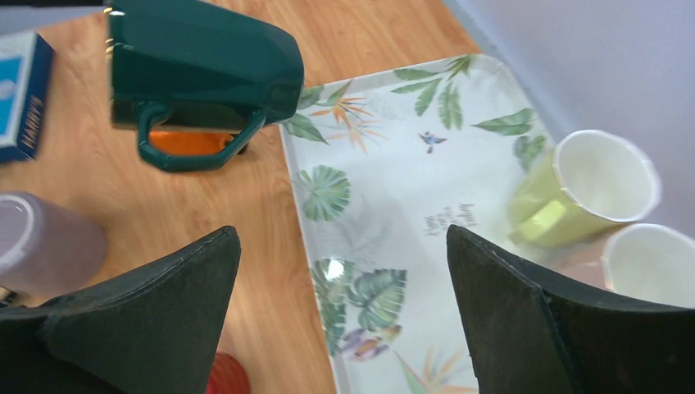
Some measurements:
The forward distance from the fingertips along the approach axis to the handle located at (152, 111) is 6.7 cm.
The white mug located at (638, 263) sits 26.7 cm from the gripper's fingertips.
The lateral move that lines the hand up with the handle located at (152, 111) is 9.4 cm to the left.
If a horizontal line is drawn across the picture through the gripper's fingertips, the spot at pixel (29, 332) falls below it.
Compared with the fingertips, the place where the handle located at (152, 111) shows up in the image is higher.
